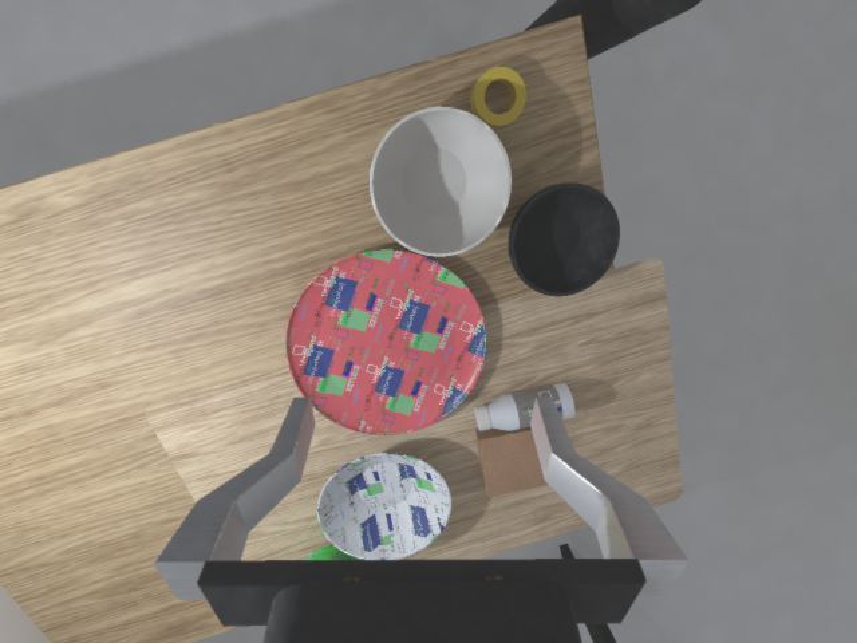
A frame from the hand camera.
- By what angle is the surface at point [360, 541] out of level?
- 46 degrees
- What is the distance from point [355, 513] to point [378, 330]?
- 259 millimetres
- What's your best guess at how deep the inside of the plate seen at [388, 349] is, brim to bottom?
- 15 millimetres
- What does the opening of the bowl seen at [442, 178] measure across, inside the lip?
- 130 millimetres
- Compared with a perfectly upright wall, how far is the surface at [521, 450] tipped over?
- 90 degrees
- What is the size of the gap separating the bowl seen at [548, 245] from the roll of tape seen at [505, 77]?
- 74 millimetres
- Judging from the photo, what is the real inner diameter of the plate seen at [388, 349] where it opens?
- 231 millimetres
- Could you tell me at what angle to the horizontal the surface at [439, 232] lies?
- 49 degrees
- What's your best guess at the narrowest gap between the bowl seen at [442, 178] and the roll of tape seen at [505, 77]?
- 18 millimetres
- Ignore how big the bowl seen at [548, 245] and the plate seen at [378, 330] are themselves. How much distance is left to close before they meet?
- 54 millimetres
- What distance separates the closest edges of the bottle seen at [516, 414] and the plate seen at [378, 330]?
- 18 millimetres
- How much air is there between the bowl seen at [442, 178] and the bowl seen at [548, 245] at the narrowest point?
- 22 millimetres
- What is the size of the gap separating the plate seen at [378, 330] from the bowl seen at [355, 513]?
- 23 millimetres
